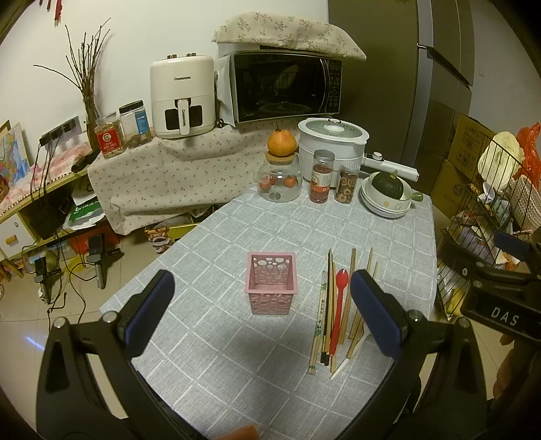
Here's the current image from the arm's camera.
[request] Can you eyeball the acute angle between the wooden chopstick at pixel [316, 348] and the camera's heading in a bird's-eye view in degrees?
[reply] 13 degrees
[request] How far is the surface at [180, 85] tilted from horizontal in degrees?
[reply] 85 degrees
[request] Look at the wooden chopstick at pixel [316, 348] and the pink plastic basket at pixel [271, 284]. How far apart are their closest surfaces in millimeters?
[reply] 52 millimeters
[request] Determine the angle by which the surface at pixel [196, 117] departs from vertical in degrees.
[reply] 0 degrees
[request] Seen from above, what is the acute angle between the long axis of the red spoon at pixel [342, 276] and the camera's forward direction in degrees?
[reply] 13 degrees
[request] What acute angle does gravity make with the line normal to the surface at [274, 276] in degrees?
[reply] 90 degrees
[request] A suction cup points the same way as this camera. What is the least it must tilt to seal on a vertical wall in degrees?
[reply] 42 degrees
